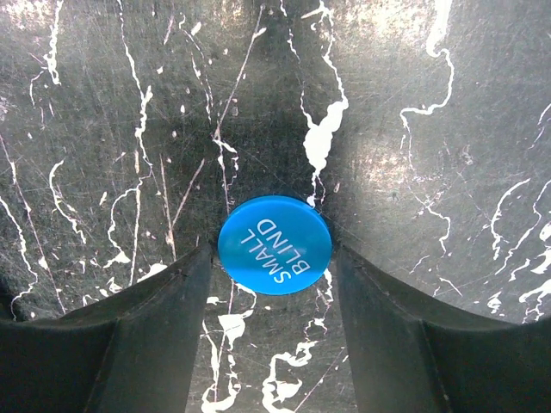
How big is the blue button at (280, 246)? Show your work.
Physical size ≈ 4.9 cm
Endpoints: (222, 227), (328, 263)
Size in the image = sqrt((328 - 222)^2 + (263 - 227)^2) = 112 px
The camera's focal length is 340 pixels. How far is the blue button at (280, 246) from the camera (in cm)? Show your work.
Depth = focal length * physical size / size in the image = 340 * 4.9 / 112 = 14.9 cm
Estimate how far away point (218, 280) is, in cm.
16.5
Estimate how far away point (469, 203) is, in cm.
14.2
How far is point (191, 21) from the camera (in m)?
0.112
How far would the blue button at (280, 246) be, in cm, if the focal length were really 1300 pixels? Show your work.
Depth = focal length * physical size / size in the image = 1300 * 4.9 / 112 = 56.9 cm
